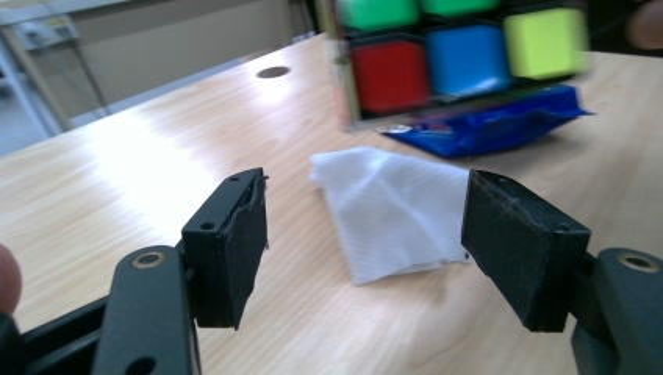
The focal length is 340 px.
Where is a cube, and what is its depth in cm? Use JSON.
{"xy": [460, 53], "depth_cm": 10.4}
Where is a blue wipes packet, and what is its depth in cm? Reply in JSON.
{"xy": [502, 127], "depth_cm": 25.5}
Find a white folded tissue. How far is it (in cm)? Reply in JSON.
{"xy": [391, 211], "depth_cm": 23.8}
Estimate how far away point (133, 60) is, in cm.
136.8
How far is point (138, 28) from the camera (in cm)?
134.0
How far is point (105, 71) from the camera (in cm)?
131.7
